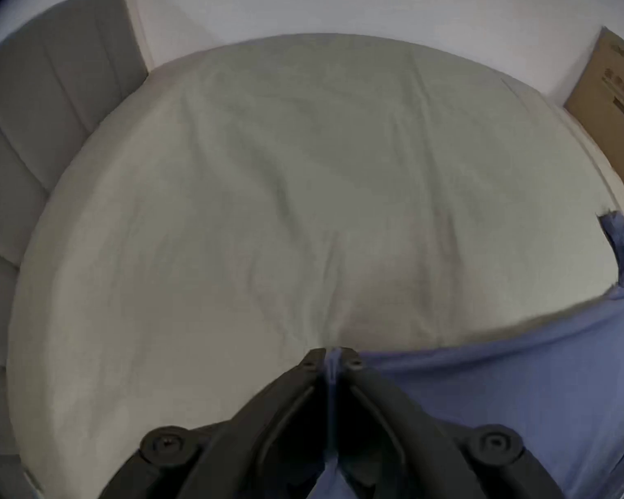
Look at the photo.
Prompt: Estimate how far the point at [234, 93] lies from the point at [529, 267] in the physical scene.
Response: Around 0.392 metres.

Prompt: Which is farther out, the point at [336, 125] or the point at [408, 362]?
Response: The point at [336, 125].

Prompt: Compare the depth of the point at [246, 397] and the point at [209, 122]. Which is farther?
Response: The point at [209, 122].

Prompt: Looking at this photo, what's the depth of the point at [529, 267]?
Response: Around 0.136 metres.

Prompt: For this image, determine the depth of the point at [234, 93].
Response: Around 0.266 metres.

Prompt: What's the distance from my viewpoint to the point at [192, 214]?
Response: Around 0.170 metres.

